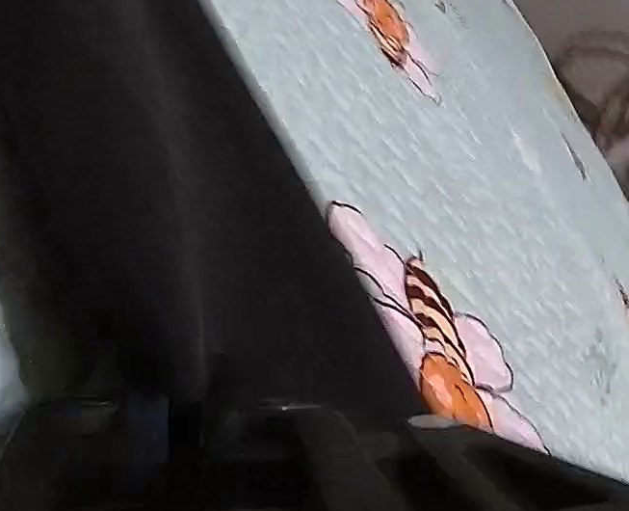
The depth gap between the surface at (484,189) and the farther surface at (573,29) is 1744 millimetres.
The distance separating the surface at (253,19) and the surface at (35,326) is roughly 219 millimetres.
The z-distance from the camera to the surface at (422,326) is 283 millimetres.
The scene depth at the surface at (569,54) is 2231 millimetres.
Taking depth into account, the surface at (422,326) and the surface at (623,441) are 278 millimetres apart.
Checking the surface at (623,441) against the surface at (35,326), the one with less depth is the surface at (35,326).
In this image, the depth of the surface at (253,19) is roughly 312 millimetres.
